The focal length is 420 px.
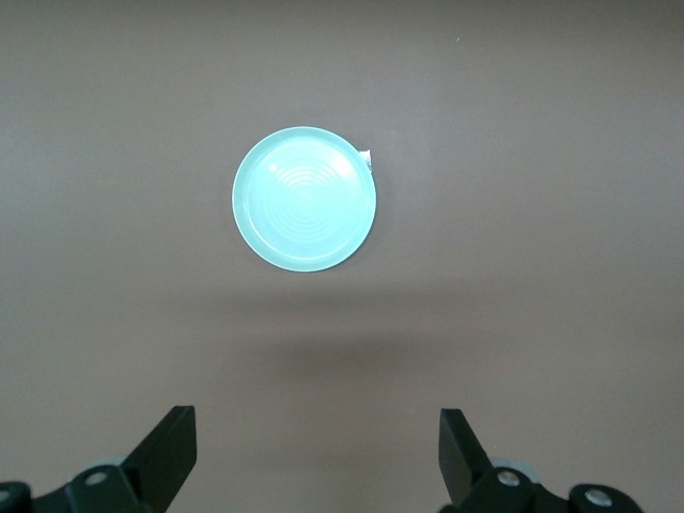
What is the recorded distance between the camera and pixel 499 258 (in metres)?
0.55

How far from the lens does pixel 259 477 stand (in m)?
0.59

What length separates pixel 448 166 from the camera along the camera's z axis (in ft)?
1.77

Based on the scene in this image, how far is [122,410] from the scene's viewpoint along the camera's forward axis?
58.5cm

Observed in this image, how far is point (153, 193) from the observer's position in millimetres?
550

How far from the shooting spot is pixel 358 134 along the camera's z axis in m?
0.54

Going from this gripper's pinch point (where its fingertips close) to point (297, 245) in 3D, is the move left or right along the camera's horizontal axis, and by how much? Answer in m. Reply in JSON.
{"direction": "left", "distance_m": 0.053}

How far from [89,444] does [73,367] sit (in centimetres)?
11.6

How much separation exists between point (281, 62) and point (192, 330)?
376mm

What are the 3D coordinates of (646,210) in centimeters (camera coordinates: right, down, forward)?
(39.7, -6.7, 54.1)

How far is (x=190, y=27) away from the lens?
20.65 inches

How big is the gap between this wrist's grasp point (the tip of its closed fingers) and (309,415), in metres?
0.45

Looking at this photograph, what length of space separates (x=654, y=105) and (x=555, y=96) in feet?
0.42

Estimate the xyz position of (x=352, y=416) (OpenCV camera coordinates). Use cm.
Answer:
(1.0, 21.8, 58.0)

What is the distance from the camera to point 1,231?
558mm

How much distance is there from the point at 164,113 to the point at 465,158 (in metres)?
0.40

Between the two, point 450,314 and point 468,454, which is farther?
point 450,314

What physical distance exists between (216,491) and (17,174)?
517 mm

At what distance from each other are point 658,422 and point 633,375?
0.258ft

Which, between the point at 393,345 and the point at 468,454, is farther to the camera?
the point at 393,345

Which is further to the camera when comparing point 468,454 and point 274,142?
point 274,142

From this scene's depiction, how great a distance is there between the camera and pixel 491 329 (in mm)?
563

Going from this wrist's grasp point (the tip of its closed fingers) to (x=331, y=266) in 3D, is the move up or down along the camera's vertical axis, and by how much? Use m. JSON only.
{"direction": "up", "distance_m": 0.055}

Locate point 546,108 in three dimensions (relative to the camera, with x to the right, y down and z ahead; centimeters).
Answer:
(25.9, -19.6, 52.9)

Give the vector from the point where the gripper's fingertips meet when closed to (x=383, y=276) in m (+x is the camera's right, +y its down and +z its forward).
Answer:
(0.061, -0.042, 0.393)
